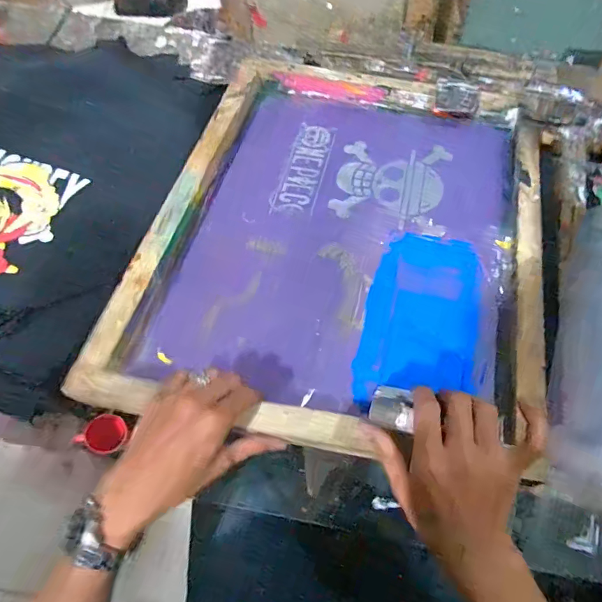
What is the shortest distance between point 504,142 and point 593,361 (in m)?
0.330

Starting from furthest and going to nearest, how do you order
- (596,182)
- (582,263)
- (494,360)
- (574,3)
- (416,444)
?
(574,3) > (596,182) > (582,263) > (494,360) > (416,444)

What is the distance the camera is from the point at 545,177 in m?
0.633

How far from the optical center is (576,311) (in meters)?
0.517

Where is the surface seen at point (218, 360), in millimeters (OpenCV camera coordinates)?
(-84, 63, 477)

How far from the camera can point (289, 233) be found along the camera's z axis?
1.827 feet

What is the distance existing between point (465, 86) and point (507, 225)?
0.231m

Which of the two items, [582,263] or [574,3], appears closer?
[582,263]

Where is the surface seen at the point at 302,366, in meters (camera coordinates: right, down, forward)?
(0.004, 0.073, 0.481)

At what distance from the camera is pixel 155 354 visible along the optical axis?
47.5cm

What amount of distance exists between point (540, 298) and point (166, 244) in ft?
1.395

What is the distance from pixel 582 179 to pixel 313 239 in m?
0.430

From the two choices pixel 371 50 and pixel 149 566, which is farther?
pixel 149 566

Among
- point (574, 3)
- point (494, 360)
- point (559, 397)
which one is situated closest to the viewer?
point (494, 360)

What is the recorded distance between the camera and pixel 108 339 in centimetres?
45.9

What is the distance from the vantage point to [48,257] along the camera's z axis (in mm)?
608

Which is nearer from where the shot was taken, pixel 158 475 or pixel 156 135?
pixel 158 475

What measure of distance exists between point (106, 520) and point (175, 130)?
57.3 centimetres

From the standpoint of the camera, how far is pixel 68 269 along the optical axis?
63.3 cm

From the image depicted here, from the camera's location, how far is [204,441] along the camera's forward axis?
0.373m

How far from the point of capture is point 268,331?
511 mm

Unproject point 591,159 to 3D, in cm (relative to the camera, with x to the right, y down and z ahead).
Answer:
(46.0, -22.4, 63.1)

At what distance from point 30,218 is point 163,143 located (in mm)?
213
